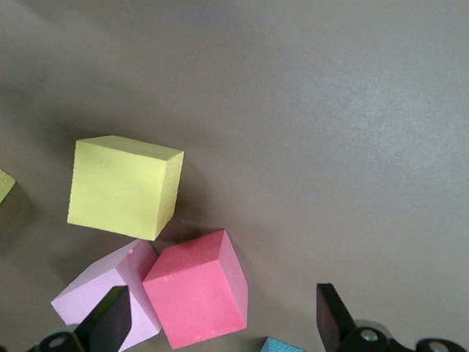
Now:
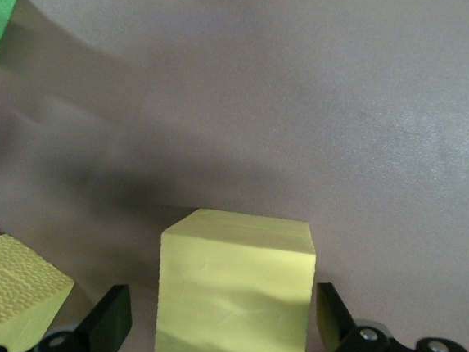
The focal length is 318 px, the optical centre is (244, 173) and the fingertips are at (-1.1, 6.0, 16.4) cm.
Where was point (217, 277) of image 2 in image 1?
[109, 170]
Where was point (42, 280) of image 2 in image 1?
out of view
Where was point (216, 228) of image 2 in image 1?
[114, 143]
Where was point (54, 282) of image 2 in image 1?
out of view
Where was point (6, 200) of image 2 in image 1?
out of view
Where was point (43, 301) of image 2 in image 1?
out of view
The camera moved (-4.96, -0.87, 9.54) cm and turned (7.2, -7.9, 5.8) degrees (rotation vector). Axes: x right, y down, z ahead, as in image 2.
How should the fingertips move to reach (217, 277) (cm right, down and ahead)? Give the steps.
Same point in image 1: (109, 170)
Lens distortion: small
Corrected for the turn = (109, 170) rotated by (-7.2, 7.9, -5.8) degrees = (160, 220)
Disparity in x = 160 - 217 = -57 px
Pixels from centre = 160 - 244 = -84 px
Depth = (focal length * move right - pixels from centre * move ahead) / disparity = (318 * (-4.96) - (-84) * 9.54) / (-57) = (-1577.28 - (-801.36)) / (-57) = -775.92 / (-57) = 13.6 cm
Right of the camera = (x - centre x) * depth / focal length = (217 - 244) * 13.6 / 318 = -1.2 cm
Down from the camera = (y - centre y) * depth / focal length = (277 - 173) * 13.6 / 318 = 4.4 cm
Offset = (right, down, depth) - fingertips = (-1.2, 4.4, 13.6) - (-1.1, 6.0, 16.4) = (-0.1, -1.6, -2.8) cm
Between the fingers? maybe
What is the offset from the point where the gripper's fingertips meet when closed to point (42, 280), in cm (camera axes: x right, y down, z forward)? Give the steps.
Same point in image 1: out of view, so can't triangulate
Estimated depth ~ 19.1 cm
Right of the camera ~ -12.3 cm
Down from the camera ~ 6.5 cm
Offset = (right, down, depth) - fingertips = (-12.3, 6.5, 19.1) - (-1.1, 6.0, 16.4) = (-11.2, 0.5, 2.7) cm
Between the fingers? no
